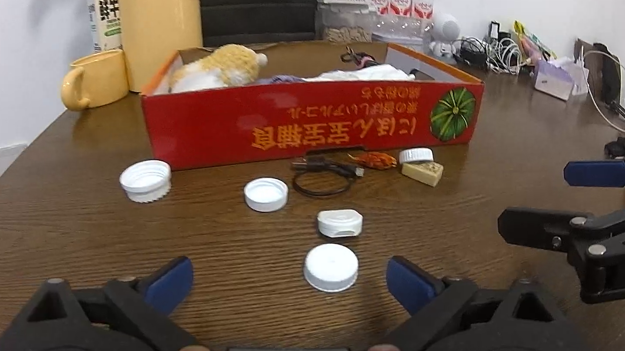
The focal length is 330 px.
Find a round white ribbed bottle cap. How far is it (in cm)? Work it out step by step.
Location: (329, 264)
Edges: (304, 268), (358, 268)
Size in the image = 358 - 304 = 54 px
Real size ≈ 2.9 cm
Depth = focal length × real size / size in the image = 330 × 2.9 / 54 = 17.7 cm
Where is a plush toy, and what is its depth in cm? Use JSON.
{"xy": [233, 65], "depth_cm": 32.3}
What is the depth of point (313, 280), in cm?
16.9
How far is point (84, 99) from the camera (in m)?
0.43
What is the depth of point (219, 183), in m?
0.26
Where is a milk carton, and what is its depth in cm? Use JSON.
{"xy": [103, 1], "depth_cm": 44.5}
